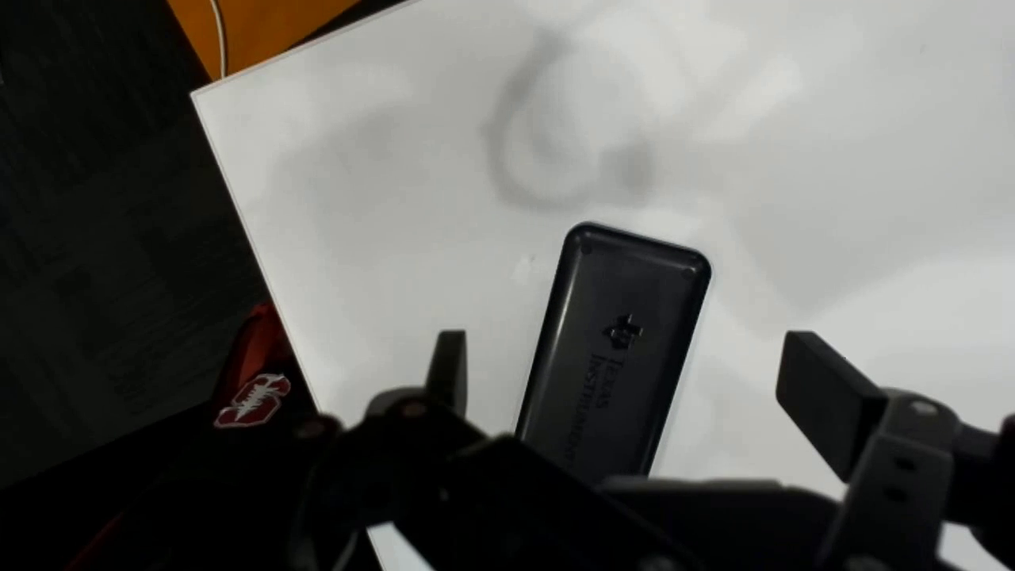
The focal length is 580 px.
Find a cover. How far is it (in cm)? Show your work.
Position in the image: (613, 348)
Endpoints: (539, 338), (680, 376)
Size in pixels = √((680 - 539)² + (376 - 338)²) = 146 px
True size ≈ 8.5 cm
Distance from the camera = focal length · true size / size in pixels = 580 · 8.5 / 146 = 33.8 cm
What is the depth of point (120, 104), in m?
1.170
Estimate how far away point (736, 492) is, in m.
0.094
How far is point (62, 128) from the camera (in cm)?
119.7
